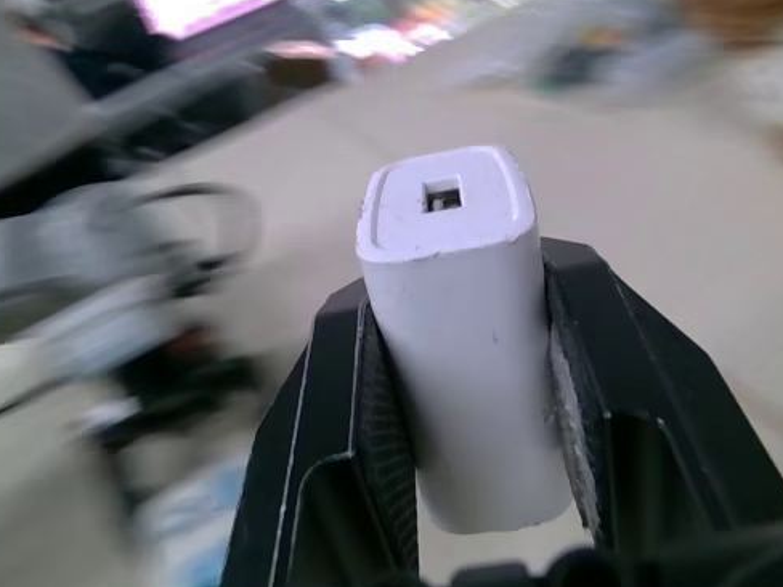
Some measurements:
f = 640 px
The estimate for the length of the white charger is 5cm.
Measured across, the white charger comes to 2cm.
